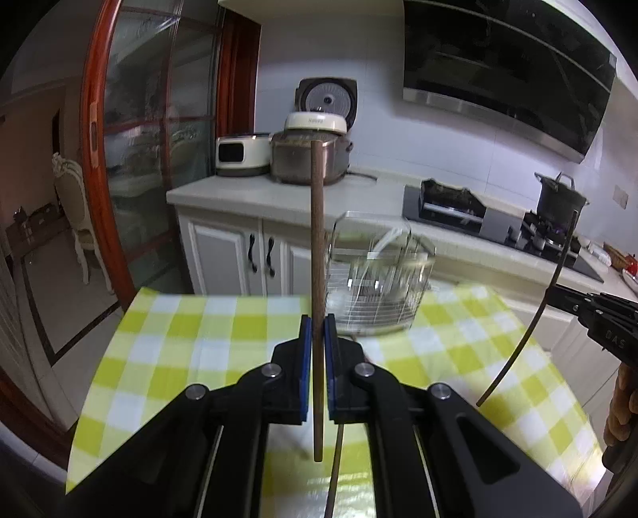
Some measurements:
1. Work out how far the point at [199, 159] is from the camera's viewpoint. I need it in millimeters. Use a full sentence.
The z-distance from the camera to the point at [199, 159] is 1026 mm.
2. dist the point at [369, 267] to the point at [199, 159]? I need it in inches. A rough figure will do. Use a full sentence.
The straight-line distance between the point at [369, 267] and the point at [199, 159] is 43 in.
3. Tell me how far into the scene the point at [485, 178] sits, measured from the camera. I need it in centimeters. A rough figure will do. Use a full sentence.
The camera sees the point at [485, 178] at a depth of 87 cm.
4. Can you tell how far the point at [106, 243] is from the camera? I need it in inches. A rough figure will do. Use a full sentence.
In camera coordinates, the point at [106, 243] has a depth of 25 in.
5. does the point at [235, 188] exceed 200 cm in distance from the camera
No
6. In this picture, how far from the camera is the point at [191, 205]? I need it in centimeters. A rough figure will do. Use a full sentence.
Seen from the camera, the point at [191, 205] lies at a depth of 71 cm.
